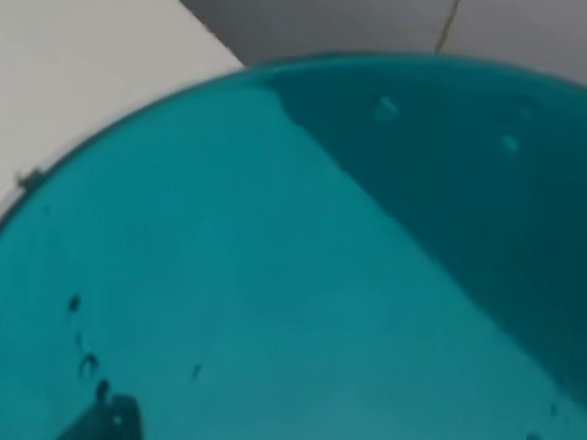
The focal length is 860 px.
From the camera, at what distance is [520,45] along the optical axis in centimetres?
49.8

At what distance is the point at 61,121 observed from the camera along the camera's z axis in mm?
437

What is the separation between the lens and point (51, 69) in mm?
472

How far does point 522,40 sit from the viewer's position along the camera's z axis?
49.7cm

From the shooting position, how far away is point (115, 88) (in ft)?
1.541

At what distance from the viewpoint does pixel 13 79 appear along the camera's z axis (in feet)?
1.498

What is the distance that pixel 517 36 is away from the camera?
49.9cm
